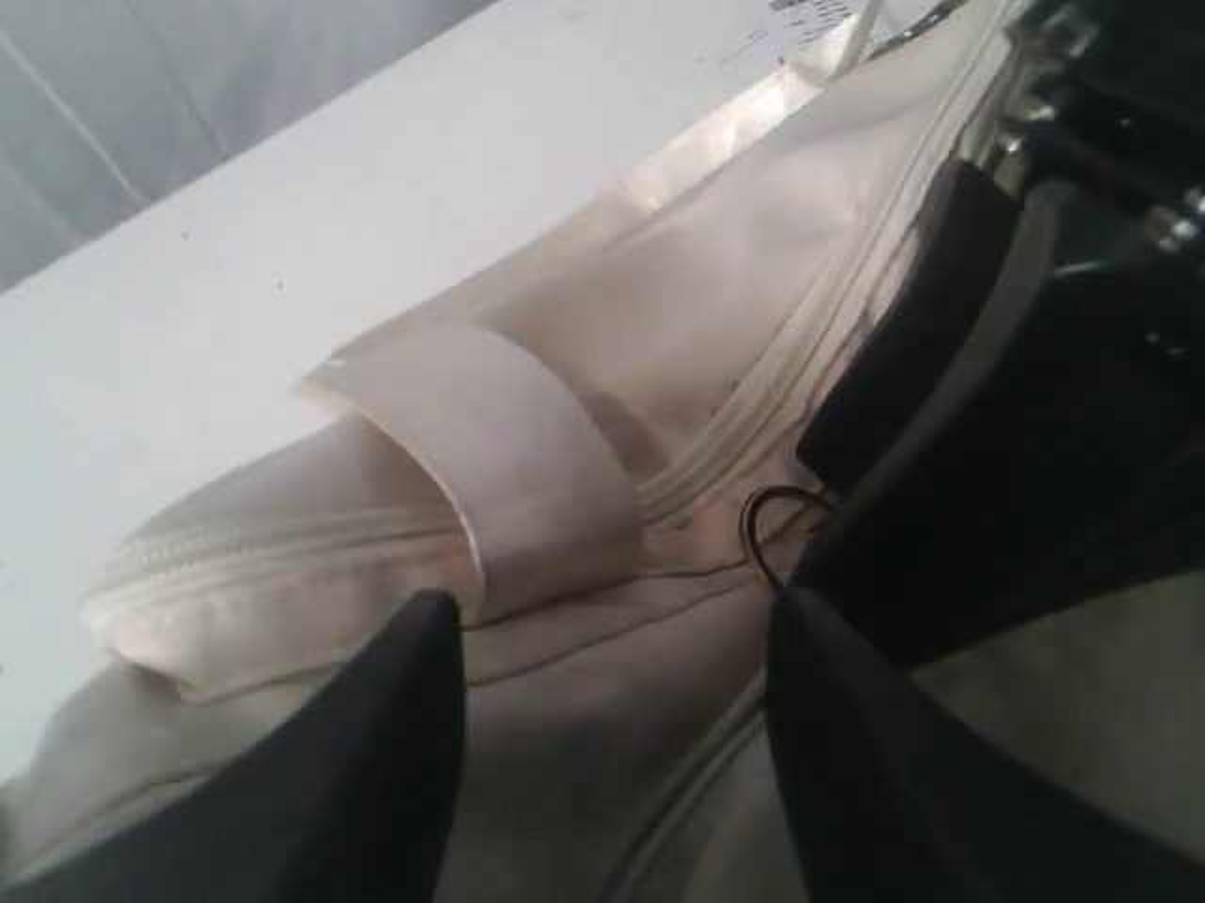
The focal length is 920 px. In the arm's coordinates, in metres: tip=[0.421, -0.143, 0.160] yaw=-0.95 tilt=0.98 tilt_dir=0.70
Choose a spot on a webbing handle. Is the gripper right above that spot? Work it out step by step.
Webbing handle: at (537, 469)
Going straight down, the gripper lands at: (669, 856)
Gap right in the image ≈ -0.014 m
Gap up in the image ≈ 0.036 m
Image right, in the arm's axes = (cos(yaw), sin(yaw)) = (cos(-0.95), sin(-0.95)) = (0.582, -0.813)
Image up, in the arm's axes = (-sin(yaw), cos(yaw)) = (0.813, 0.582)
Move = gap right × image right + gap up × image up = -0.014 × (0.582, -0.813) + 0.036 × (0.813, 0.582) = (0.021, 0.032) m
Goal = tip + move = (0.421, -0.143) + (0.021, 0.032) = (0.442, -0.111) m
Length of the move = √(0.021² + 0.032²) = 0.038 m
Lined up (within 0.02 m)? 0.038 ≥ 0.02, so no
